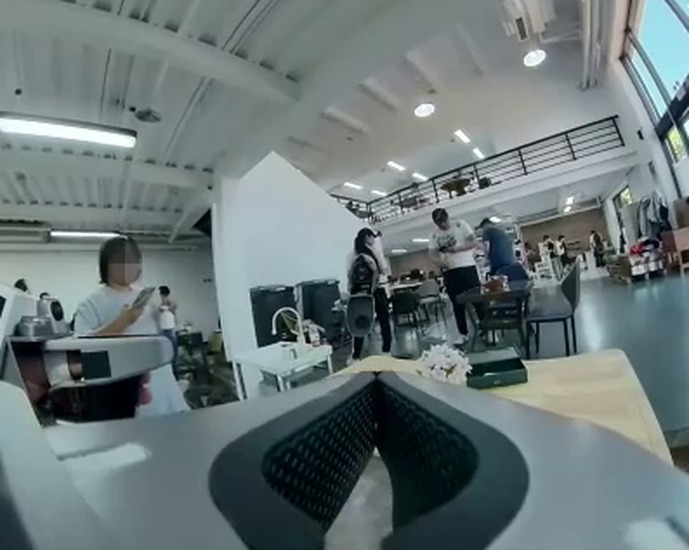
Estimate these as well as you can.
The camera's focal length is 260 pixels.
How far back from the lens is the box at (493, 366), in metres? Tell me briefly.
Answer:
0.99 meters from the camera.
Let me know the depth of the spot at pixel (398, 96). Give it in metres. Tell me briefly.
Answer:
About 6.47 meters from the camera.
